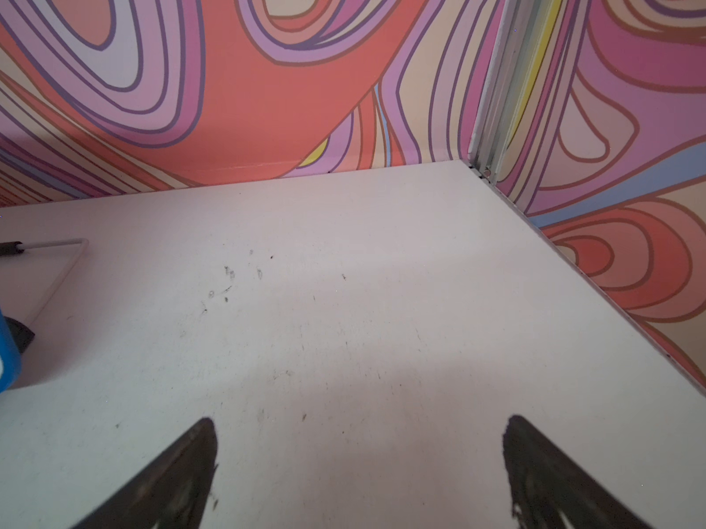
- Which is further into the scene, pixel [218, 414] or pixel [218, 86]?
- Pixel [218, 86]
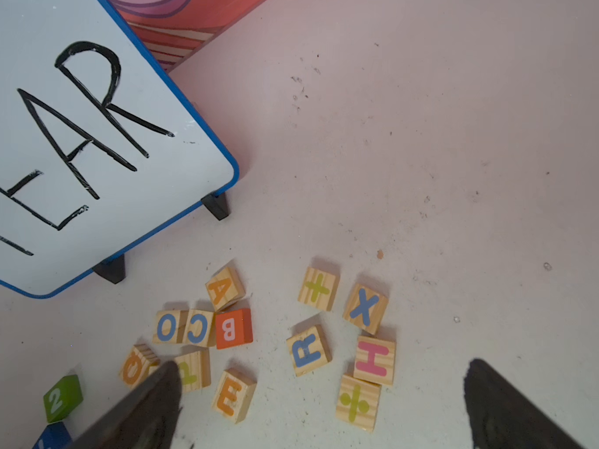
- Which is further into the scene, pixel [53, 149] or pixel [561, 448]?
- Pixel [53, 149]
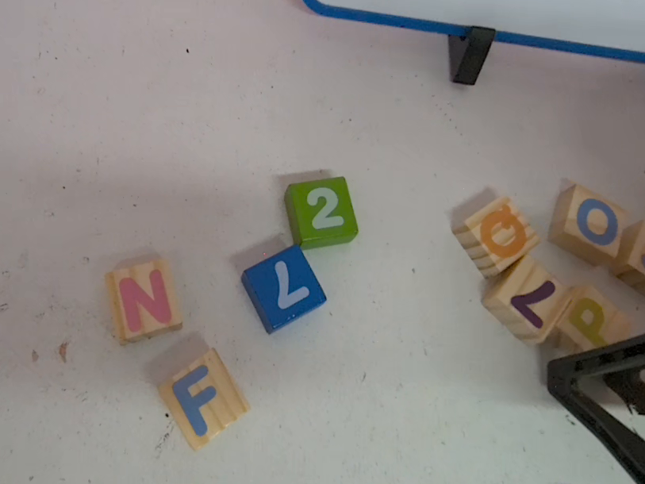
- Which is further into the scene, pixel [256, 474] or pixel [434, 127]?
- Pixel [434, 127]
